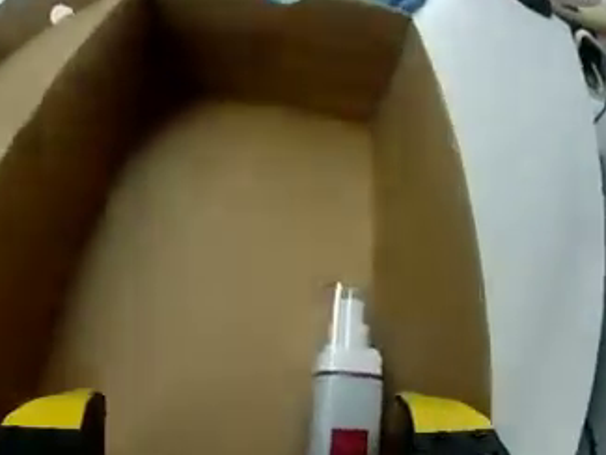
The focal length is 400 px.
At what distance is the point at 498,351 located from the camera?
0.201 metres

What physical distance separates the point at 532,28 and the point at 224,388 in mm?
675

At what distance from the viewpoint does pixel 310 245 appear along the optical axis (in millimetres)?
204

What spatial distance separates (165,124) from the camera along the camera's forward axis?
227 mm

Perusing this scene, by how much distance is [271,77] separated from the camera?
23.5cm

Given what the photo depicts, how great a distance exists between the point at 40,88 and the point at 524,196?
0.315 meters

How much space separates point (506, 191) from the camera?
0.888 feet

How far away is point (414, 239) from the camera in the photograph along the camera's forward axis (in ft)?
0.545

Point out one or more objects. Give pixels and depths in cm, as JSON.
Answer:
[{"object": "counter", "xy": [521, 135], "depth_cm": 31.8}, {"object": "open shoe box", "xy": [241, 247], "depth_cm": 19.5}, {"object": "white spray bottle", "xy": [340, 424], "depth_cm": 13.6}]

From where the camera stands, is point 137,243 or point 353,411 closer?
point 353,411

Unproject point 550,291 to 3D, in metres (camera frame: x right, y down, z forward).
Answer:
(0.175, 0.043, 0.233)

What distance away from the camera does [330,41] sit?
0.212m

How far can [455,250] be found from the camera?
0.435 ft

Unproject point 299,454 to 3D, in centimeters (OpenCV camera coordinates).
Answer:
(0.2, 9.7, 15.0)

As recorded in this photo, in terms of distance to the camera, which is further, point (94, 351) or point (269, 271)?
point (269, 271)

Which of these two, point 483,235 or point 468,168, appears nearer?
point 483,235

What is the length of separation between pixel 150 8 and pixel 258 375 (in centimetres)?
20.1

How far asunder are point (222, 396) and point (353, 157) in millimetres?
158
